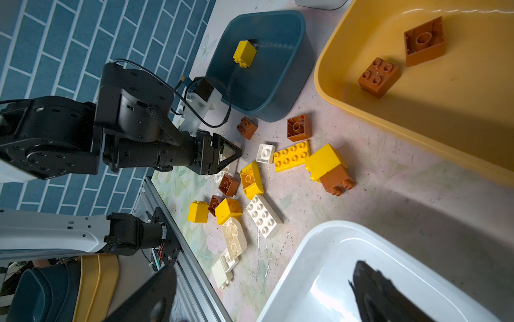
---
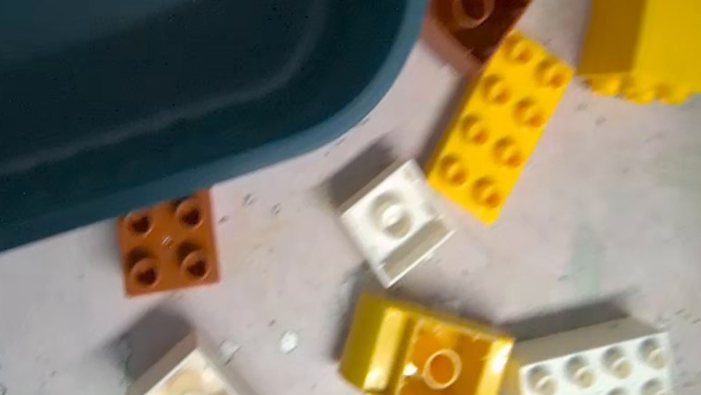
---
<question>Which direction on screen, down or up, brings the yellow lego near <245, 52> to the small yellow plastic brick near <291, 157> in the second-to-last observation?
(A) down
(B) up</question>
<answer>(A)</answer>
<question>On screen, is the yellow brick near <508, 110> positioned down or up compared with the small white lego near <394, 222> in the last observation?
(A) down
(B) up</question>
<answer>(B)</answer>
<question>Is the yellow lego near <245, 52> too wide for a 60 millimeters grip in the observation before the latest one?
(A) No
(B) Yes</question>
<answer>(A)</answer>
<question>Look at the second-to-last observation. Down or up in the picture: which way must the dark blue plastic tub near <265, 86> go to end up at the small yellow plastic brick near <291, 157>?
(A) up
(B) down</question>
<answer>(B)</answer>
